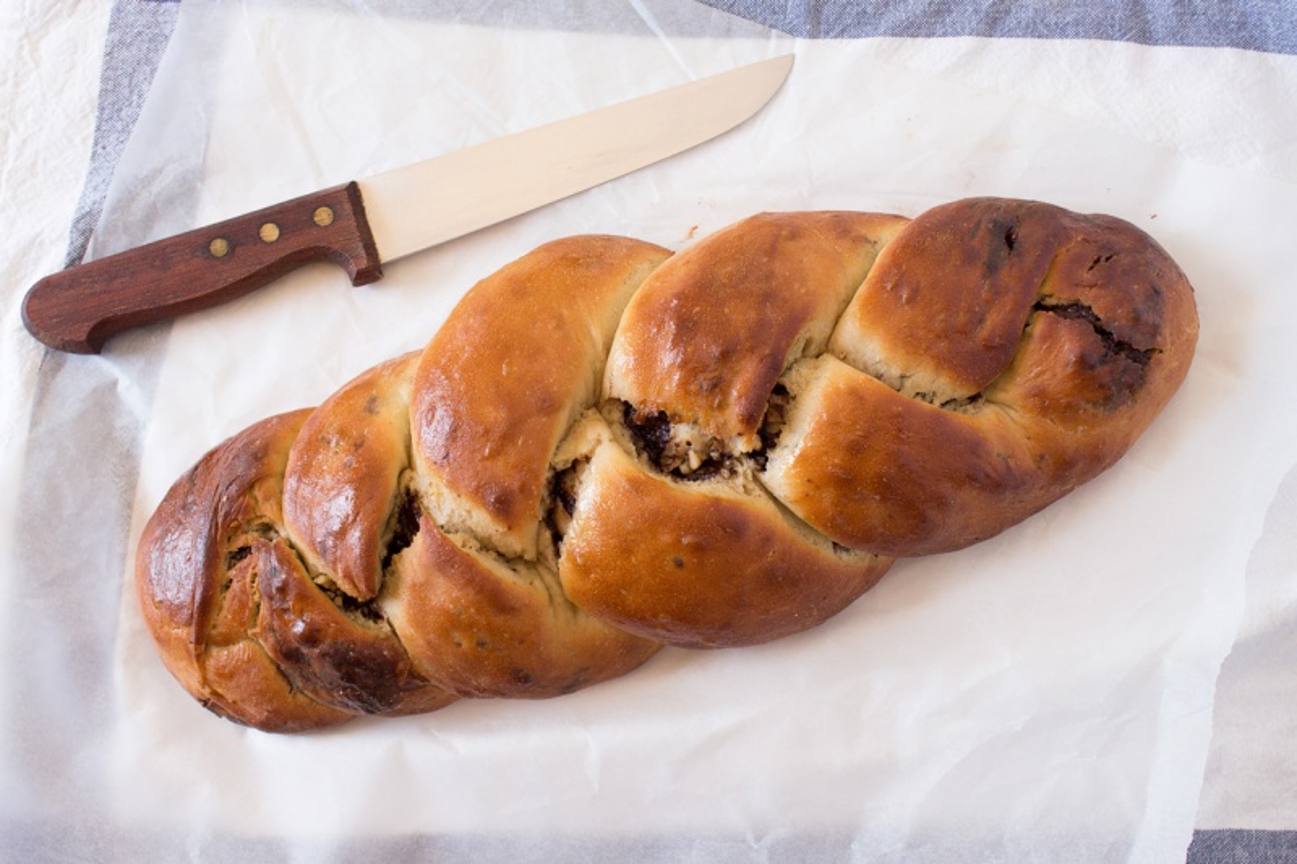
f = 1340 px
Operator: Looking at the picture, what's the actual width of the braided bread loaf at <655, 459>?
(A) 76 mm
(B) 129 mm
Robot: B
Operator: Looking at the picture, what's the actual width of the kitchen knife?
(A) 29 mm
(B) 15 mm
Robot: A
Operator: The kitchen knife and the braided bread loaf at <655, 459>: which one is nearer to the camera?
(A) the braided bread loaf
(B) the kitchen knife
Robot: A
Operator: Tell me how long the kitchen knife is, end to end.
(A) 284 mm
(B) 729 mm
(C) 455 mm
(D) 177 mm
Robot: A
Operator: Figure out the length of the braided bread loaf at <655, 459>.
(A) 553 mm
(B) 332 mm
Robot: B
Operator: Any idea how far the braided bread loaf at <655, 459> is from the kitchen knife at <386, 211>?
(A) 31 mm
(B) 14 mm
(C) 150 mm
(D) 68 mm
Robot: C
